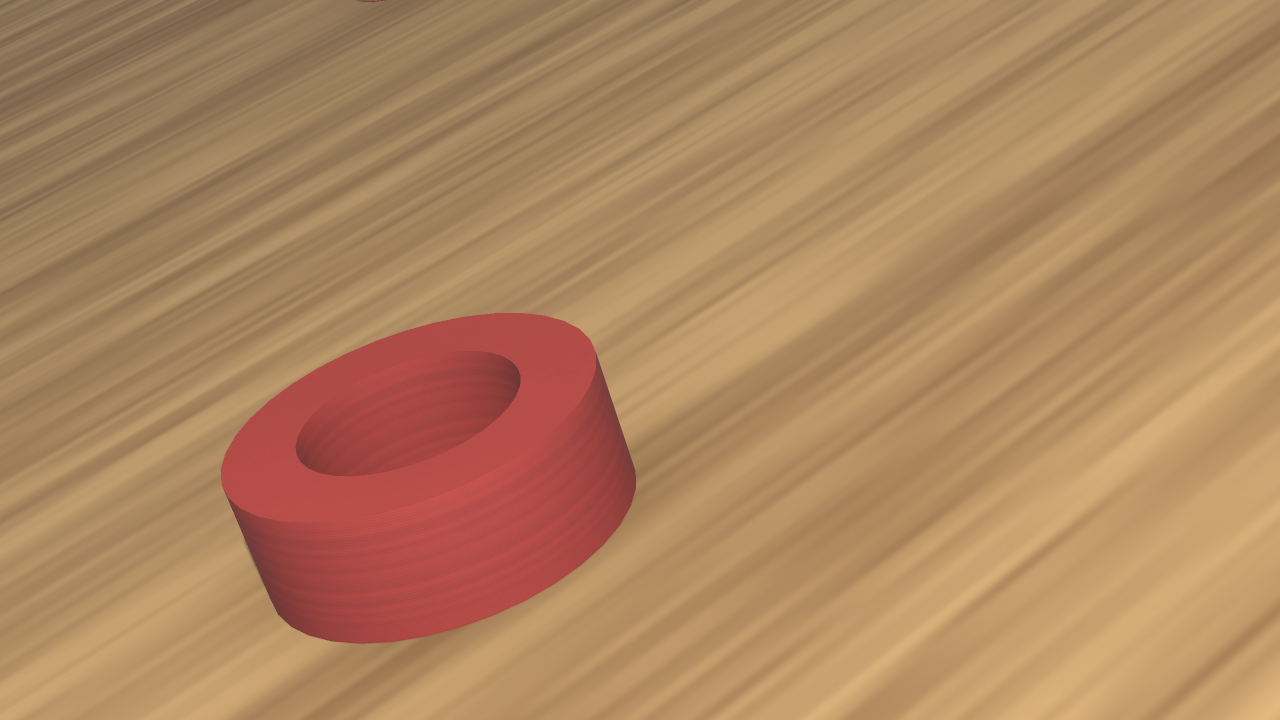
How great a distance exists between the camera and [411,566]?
0.298m

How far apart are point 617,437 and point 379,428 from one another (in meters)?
0.038

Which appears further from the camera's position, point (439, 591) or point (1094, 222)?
point (1094, 222)

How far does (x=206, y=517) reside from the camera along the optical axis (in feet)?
1.152

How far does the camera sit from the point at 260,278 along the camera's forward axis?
43.0 cm

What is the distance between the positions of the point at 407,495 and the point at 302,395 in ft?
0.138

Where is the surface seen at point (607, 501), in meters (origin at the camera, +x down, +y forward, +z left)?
(0.019, 0.311, 0.004)

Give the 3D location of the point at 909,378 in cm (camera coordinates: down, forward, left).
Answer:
(0.3, 32.7, -3.7)

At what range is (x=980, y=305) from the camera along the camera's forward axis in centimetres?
34.0

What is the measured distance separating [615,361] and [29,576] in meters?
0.093

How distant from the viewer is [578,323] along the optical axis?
37.4 centimetres

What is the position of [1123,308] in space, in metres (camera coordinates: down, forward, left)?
(-0.007, 0.327, -0.067)

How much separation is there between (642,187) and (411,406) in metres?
0.095

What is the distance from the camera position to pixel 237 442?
325 millimetres

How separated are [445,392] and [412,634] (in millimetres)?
44

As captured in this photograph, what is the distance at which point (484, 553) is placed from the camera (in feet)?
0.982

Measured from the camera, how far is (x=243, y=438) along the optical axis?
326mm

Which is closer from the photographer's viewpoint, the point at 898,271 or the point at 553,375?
the point at 553,375

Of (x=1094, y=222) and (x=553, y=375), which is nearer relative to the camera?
(x=553, y=375)

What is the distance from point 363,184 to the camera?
459 mm

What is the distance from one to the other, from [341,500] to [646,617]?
0.042 metres
